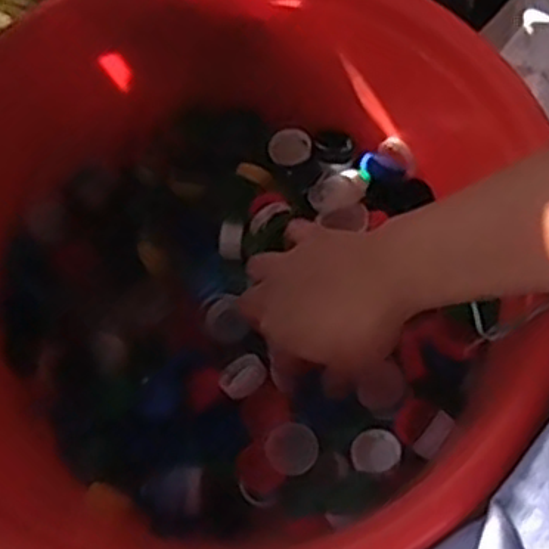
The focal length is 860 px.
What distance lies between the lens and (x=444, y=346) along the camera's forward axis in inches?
19.98

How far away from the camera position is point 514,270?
38.8 cm

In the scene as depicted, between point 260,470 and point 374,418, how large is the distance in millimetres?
79

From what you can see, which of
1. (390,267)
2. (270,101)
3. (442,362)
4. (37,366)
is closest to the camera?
(390,267)

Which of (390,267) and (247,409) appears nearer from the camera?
(390,267)

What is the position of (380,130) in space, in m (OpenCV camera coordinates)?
(0.075, -0.101, 0.609)

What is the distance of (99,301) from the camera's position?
23.21 inches

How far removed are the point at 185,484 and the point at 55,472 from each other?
0.078 meters

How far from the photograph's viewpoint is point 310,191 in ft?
1.923

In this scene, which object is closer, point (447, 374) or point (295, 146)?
point (447, 374)

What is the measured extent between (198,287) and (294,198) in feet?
0.292

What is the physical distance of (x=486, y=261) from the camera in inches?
15.51

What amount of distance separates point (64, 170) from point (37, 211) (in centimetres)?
3.4

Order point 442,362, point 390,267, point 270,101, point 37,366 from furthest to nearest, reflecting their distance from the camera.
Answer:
point 270,101 → point 37,366 → point 442,362 → point 390,267

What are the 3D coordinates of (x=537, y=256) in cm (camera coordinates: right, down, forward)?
(11.8, -0.8, 37.9)

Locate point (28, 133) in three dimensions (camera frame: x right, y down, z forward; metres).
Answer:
(-0.162, -0.093, 0.589)

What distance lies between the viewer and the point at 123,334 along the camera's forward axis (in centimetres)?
58.3

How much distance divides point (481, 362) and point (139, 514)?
229mm

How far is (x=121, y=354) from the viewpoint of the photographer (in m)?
0.576

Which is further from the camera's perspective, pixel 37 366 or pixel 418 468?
pixel 37 366

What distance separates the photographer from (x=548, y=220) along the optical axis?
1.207ft

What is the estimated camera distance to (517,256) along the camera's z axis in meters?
0.385

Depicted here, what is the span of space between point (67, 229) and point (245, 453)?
198mm
